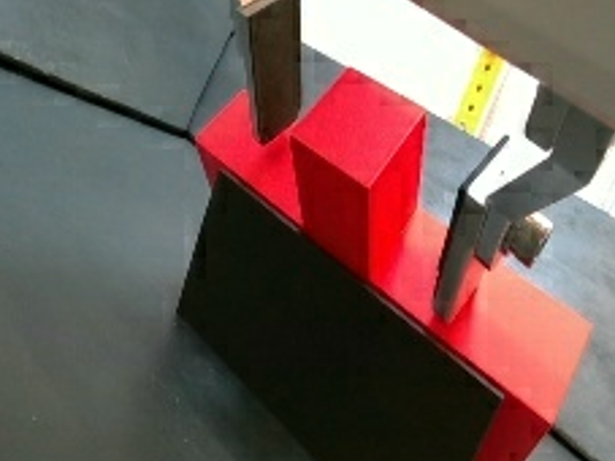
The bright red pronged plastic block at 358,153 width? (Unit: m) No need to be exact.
0.05 metres or so.
